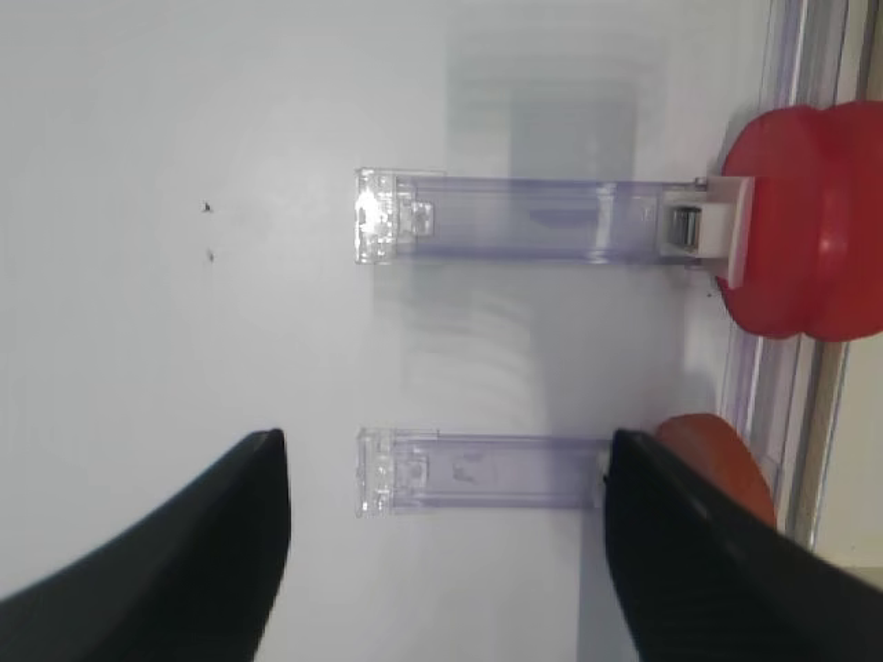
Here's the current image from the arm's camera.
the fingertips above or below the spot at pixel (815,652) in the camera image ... above
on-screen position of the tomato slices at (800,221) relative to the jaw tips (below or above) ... above
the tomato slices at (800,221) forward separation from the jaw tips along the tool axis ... 4 inches
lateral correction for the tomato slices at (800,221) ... right
